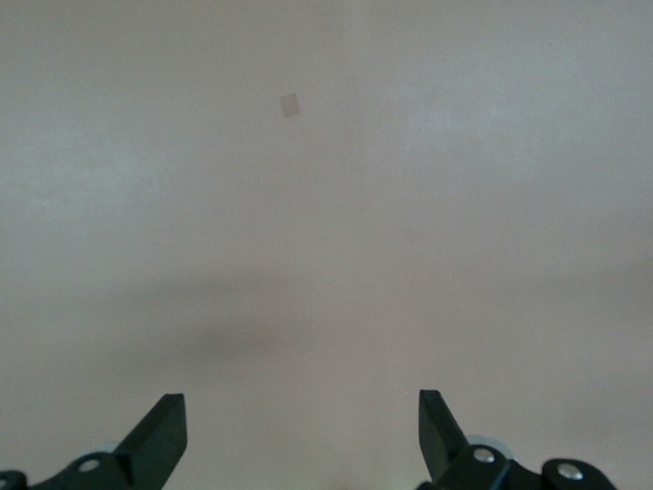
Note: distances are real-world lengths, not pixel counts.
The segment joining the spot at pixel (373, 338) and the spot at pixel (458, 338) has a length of 131 millimetres.
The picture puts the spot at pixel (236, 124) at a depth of 562 millimetres.
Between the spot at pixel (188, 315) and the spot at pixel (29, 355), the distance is 269 millimetres.
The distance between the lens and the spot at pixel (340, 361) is 621 millimetres.
